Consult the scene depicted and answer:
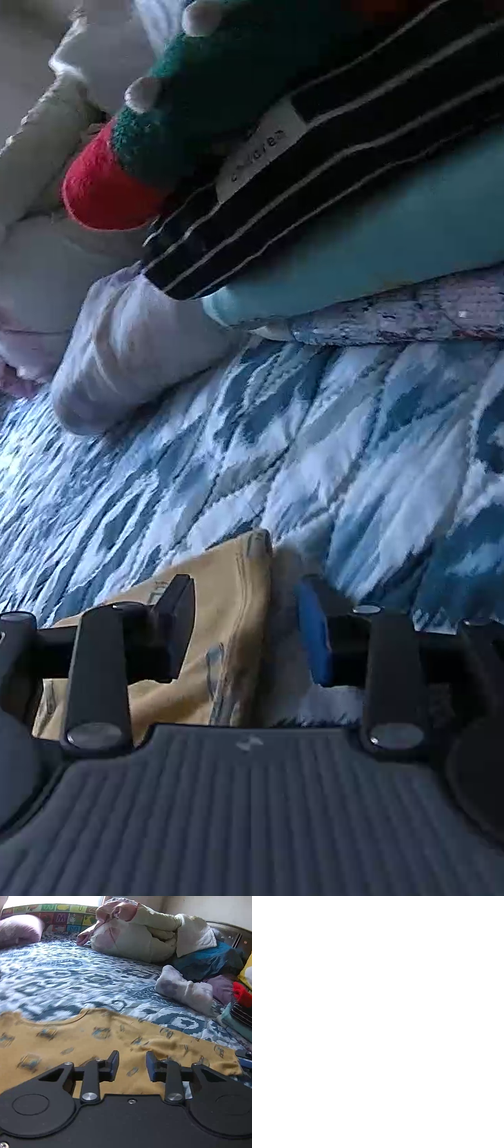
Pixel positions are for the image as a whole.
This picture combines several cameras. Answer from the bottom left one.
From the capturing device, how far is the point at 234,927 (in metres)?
0.744

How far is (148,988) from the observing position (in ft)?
1.599

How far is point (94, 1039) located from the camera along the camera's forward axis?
231mm

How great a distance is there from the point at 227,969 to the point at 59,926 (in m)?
1.651

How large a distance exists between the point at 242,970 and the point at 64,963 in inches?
37.59

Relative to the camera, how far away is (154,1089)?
0.582 ft

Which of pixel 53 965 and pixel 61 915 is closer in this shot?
pixel 53 965

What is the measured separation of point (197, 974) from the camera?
28.76 inches

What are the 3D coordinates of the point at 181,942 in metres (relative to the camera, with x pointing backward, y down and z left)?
(-0.789, -0.519, -0.357)

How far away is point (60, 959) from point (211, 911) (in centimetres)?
142.1

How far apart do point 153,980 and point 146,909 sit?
1.506ft

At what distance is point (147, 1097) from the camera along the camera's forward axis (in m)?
0.061

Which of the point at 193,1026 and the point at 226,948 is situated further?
the point at 226,948

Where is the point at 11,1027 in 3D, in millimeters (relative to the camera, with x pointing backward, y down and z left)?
(-197, 9, 203)

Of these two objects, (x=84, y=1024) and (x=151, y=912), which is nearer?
(x=84, y=1024)

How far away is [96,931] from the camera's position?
84.8cm

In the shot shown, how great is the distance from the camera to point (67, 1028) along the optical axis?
23.8 cm
